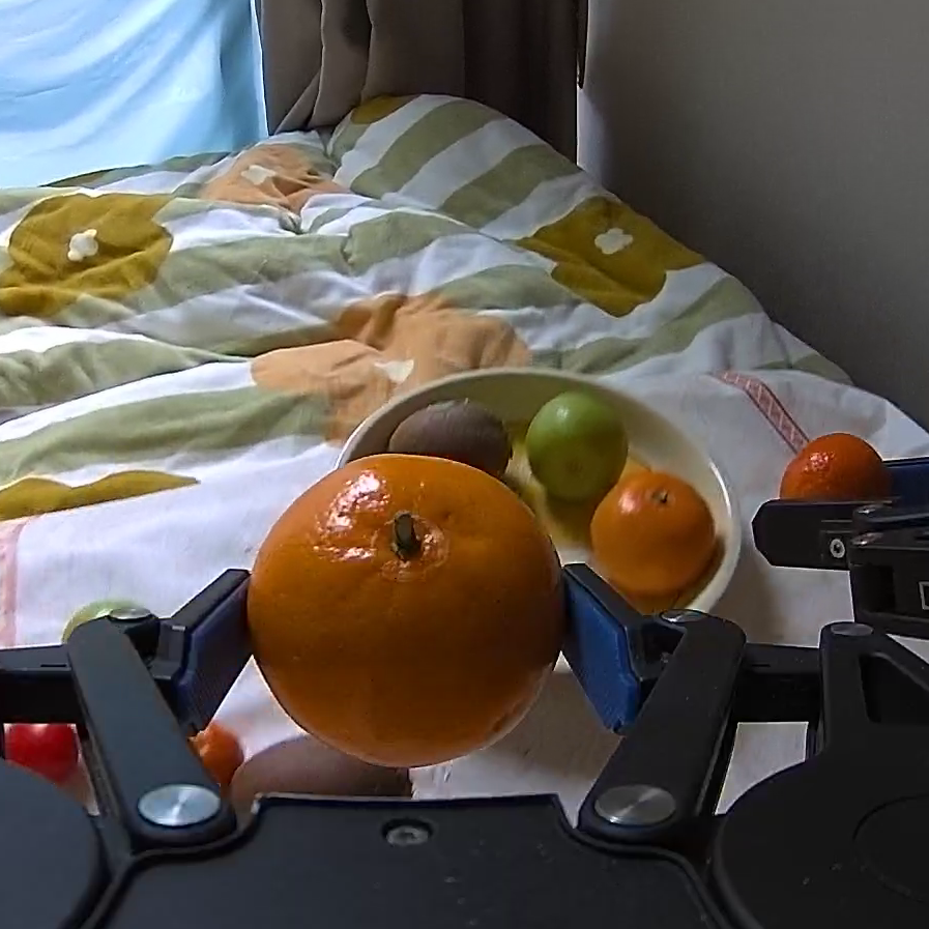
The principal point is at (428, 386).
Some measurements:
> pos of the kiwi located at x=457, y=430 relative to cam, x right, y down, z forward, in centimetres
(2.5, 1.1, 38.6)
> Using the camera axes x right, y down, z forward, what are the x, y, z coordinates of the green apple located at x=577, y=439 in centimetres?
(8.3, 1.5, 37.2)
